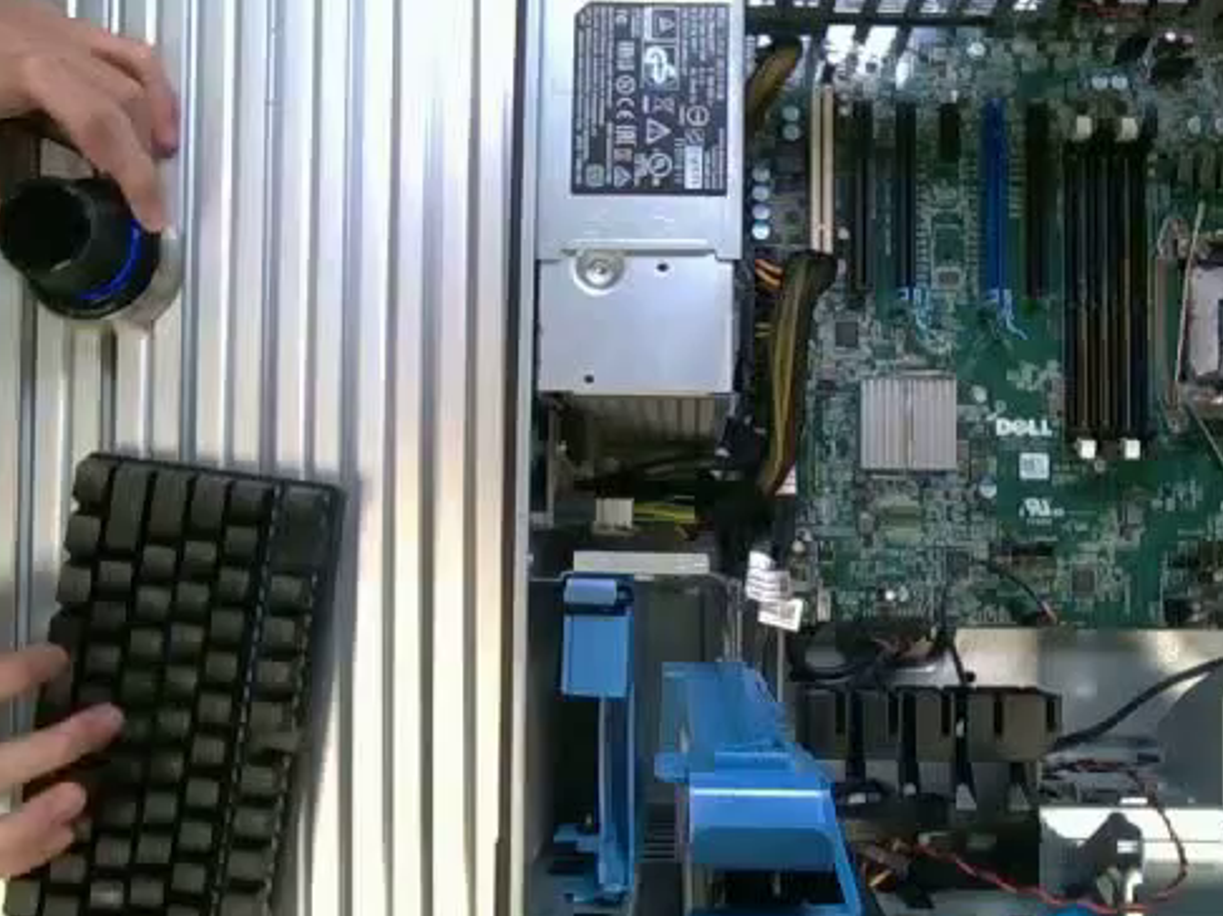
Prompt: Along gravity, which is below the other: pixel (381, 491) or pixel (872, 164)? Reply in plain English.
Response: It's pixel (381, 491).

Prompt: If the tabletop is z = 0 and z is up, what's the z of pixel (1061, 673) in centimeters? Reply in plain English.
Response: Its height is 1.5 cm.

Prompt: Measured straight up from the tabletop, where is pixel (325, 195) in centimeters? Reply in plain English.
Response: Its height is 0.0 cm.

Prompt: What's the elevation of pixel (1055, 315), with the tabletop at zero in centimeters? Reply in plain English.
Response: It's 2.6 cm up.

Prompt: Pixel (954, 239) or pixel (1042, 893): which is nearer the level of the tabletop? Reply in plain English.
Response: Pixel (954, 239) is lower.

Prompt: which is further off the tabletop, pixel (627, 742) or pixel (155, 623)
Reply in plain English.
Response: It's pixel (627, 742).

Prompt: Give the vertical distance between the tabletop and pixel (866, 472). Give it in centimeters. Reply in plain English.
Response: It's 2.6 cm up.

